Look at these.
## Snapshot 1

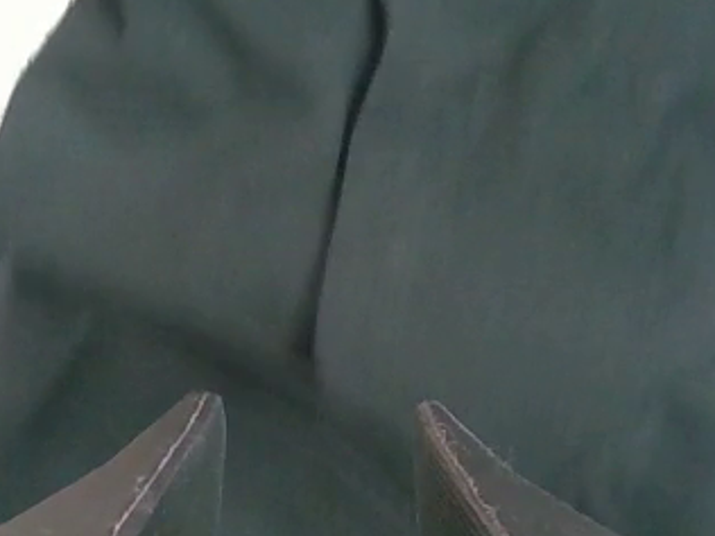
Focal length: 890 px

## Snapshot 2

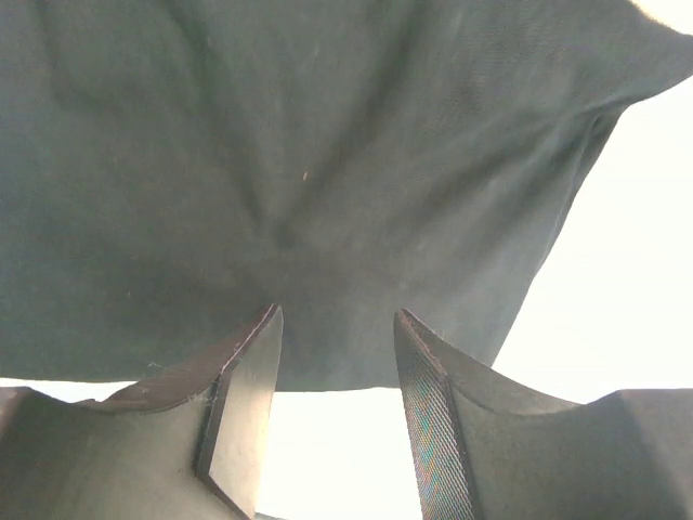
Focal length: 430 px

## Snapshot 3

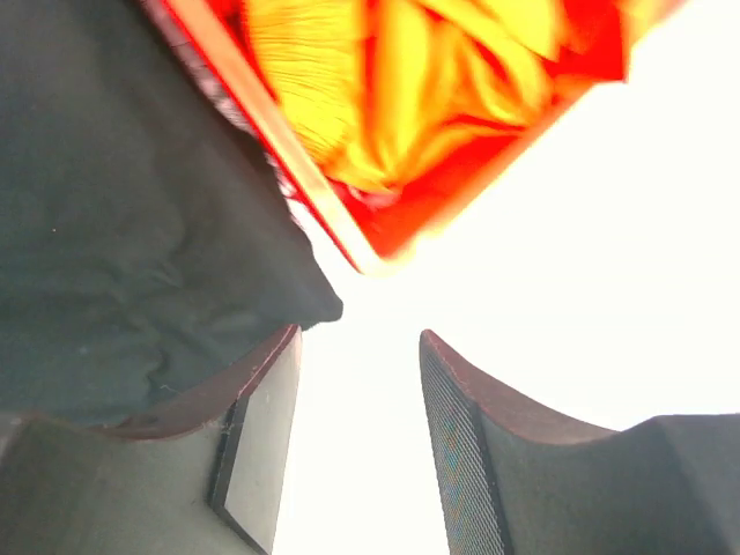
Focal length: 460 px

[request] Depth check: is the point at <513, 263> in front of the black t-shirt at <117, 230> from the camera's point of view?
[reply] No.
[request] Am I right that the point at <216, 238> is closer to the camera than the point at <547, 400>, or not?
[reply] Yes.
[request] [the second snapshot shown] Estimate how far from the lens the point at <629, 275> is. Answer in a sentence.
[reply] The z-distance from the camera to the point at <629, 275> is 0.283 meters.
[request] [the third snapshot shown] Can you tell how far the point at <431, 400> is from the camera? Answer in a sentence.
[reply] In camera coordinates, the point at <431, 400> has a depth of 0.125 meters.
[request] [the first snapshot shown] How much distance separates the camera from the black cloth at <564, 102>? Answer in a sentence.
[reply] The black cloth at <564, 102> sits 0.257 meters from the camera.
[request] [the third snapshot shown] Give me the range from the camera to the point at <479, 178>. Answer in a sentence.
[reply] The depth of the point at <479, 178> is 0.277 meters.
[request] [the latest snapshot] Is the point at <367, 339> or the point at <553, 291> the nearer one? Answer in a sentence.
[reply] Depth-wise, of the point at <367, 339> and the point at <553, 291>, the nearer is the point at <367, 339>.
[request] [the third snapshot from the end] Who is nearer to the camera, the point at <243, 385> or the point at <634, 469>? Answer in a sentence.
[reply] Between the point at <243, 385> and the point at <634, 469>, the one that comes first in depth is the point at <243, 385>.
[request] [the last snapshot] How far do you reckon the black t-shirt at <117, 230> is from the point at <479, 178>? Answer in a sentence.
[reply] distance from the black t-shirt at <117, 230> to the point at <479, 178> is roughly 0.210 meters
